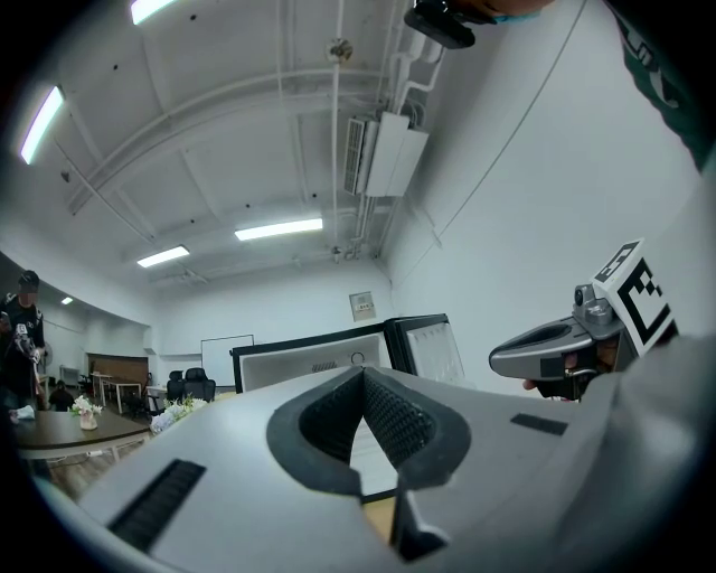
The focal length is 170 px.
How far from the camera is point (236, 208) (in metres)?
2.139

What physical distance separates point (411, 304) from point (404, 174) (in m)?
1.974

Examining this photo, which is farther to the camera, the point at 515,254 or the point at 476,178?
the point at 476,178

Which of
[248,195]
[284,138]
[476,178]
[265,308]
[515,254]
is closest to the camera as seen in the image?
[515,254]

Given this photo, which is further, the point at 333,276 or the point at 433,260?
the point at 333,276

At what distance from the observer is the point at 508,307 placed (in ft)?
3.806

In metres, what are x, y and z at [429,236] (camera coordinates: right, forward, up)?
(0.893, 2.055, 0.637)

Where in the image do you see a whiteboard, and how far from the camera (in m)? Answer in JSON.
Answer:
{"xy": [226, 358], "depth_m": 2.438}

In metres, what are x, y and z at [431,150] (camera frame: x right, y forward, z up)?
(0.870, 1.651, 1.655)

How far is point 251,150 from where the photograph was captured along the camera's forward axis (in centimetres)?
151.0

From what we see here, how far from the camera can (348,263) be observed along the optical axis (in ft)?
11.912

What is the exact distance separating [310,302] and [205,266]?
232.4 cm

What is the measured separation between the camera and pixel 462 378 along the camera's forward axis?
53.6 centimetres

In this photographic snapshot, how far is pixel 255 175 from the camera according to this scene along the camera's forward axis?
1814 millimetres

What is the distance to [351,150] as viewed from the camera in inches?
57.26

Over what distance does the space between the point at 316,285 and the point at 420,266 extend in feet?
6.570

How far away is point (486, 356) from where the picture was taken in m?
1.412

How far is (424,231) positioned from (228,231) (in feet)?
9.636
